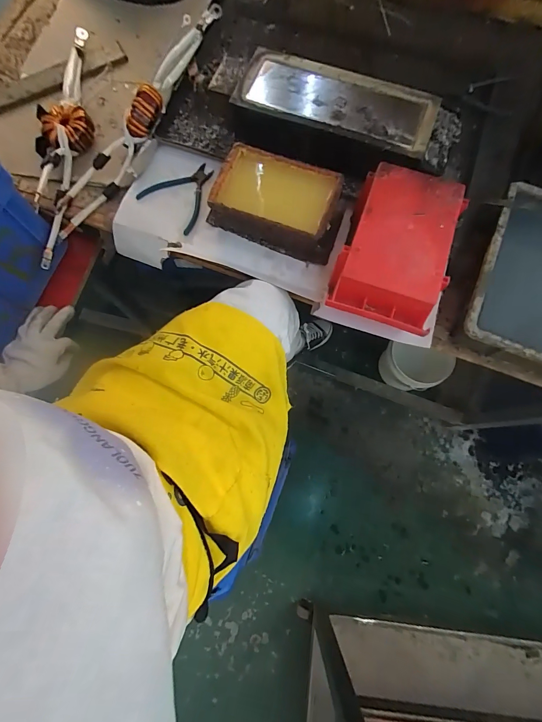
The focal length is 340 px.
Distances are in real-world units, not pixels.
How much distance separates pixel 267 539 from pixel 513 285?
44.94 inches

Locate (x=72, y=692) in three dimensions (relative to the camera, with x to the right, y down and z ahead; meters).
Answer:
(-0.092, 0.154, 0.156)

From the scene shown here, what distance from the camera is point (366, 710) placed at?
2.139ft

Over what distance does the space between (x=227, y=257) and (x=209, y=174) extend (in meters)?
0.183

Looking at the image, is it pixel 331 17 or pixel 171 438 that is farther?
pixel 331 17

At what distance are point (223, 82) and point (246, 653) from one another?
162.9 centimetres

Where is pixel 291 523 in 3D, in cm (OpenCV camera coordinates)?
(7.7, 61.9, 128.0)

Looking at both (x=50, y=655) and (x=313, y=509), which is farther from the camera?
(x=313, y=509)

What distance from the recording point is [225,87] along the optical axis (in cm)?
61.7

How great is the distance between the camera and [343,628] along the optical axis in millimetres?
1033

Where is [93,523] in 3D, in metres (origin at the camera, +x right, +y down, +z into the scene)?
(-0.115, 0.105, 0.217)

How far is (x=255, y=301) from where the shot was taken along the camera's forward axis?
1.754 ft

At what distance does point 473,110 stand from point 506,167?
0.138 meters

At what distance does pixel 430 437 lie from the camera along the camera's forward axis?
132.6cm

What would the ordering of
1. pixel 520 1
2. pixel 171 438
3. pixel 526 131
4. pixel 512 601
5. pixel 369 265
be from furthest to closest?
pixel 512 601 → pixel 520 1 → pixel 526 131 → pixel 369 265 → pixel 171 438

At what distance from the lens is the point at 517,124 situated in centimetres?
64.4

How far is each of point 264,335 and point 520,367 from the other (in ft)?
1.445

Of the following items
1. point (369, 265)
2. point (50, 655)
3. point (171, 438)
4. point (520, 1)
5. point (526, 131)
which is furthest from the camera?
point (520, 1)

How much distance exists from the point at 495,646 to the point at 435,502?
426 millimetres

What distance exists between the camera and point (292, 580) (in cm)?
119.3

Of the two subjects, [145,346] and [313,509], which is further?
[313,509]

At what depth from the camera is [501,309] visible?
57.4 centimetres

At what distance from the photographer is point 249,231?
606mm
